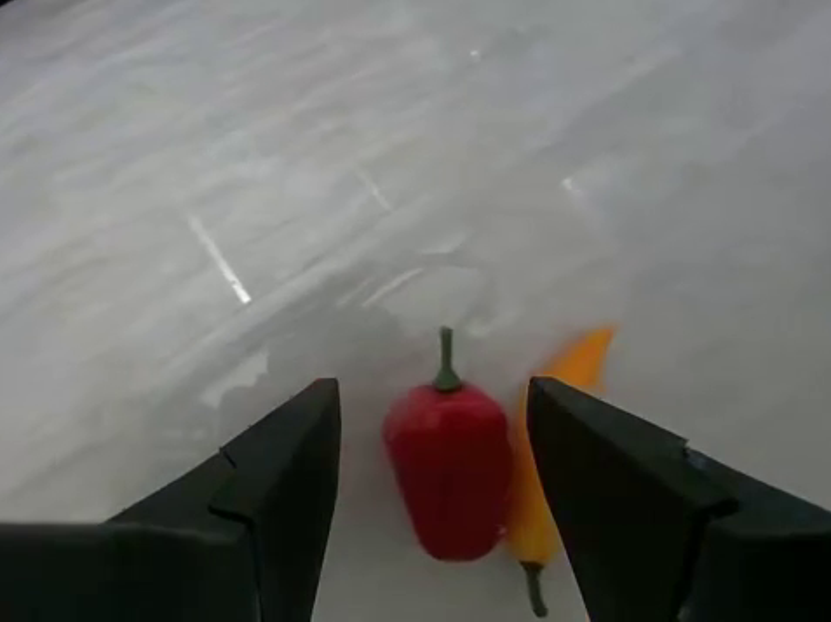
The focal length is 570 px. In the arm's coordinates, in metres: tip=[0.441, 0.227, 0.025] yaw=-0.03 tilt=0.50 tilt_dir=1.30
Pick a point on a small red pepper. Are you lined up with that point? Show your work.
Small red pepper: pixel (443, 422)
Where the gripper would land: (433, 412)
Gap right in the picture ≈ 0.002 m
Gap up in the picture ≈ -0.002 m
Picture right, in the arm's axes = (cos(yaw), sin(yaw)) = (cos(-0.03), sin(-0.03)) = (1.000, -0.030)
Picture up, in the arm's axes = (-sin(yaw), cos(yaw)) = (0.030, 1.000)
Move = gap right · picture right + gap up · picture up = 0.002 · (1.000, -0.030) + (-0.002) · (0.030, 1.000) = (0.002, -0.002) m
Goal = tip + move = (0.441, 0.227) + (0.002, -0.002) = (0.443, 0.225) m
Length of the move = √(0.002² + (-0.002)²) = 0.003 m
Lined up (within 0.02 m)? 0.003 < 0.02, so yes
